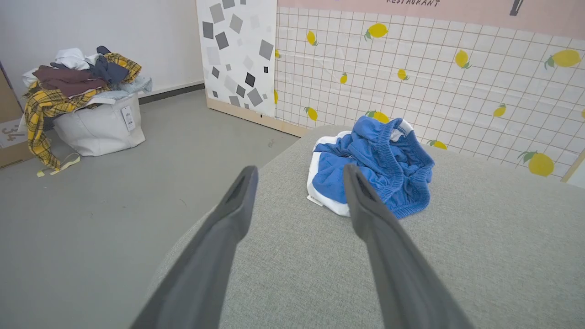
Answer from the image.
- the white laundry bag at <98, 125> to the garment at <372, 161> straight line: 1.152 meters
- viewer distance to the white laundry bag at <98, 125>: 0.947 meters
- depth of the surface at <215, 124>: 1.352 meters
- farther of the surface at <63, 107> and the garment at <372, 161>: the surface at <63, 107>
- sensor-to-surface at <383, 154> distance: 0.297 meters
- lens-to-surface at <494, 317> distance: 0.187 meters
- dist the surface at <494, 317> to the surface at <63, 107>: 1.285 meters
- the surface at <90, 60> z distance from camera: 0.887 meters
